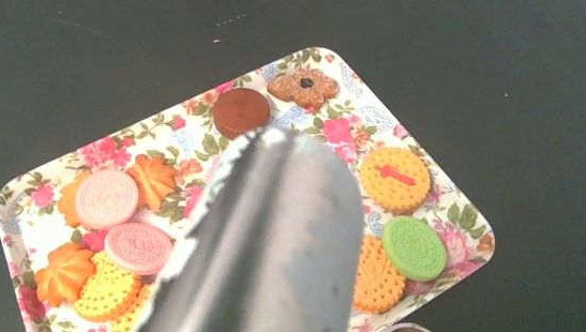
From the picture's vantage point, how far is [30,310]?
0.908 feet

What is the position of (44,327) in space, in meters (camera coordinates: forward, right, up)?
(0.279, -0.157, -0.103)

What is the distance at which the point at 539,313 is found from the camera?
1.061ft

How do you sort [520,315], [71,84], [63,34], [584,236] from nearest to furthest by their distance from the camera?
[520,315], [584,236], [71,84], [63,34]

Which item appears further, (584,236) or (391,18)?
(391,18)

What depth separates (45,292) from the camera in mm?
282

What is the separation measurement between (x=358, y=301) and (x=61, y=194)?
0.215 meters

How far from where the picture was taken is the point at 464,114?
15.59 inches

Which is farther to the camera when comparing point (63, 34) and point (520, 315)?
point (63, 34)

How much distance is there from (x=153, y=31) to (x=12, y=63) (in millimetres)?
133

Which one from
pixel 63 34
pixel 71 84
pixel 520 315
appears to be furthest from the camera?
pixel 63 34

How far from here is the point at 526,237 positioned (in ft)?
1.141

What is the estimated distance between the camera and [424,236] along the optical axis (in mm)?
327

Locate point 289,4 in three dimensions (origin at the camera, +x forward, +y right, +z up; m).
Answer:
(0.445, -0.004, 0.156)

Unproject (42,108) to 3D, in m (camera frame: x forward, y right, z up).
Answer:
(0.366, -0.213, 0.048)

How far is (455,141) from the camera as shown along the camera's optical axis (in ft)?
1.252

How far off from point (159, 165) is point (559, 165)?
301 millimetres

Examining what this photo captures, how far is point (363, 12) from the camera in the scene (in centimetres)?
44.7

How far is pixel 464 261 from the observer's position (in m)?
0.327

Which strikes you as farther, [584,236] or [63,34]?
[63,34]

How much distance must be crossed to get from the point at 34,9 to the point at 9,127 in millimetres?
145

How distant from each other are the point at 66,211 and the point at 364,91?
24.6cm

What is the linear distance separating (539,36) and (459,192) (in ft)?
0.653
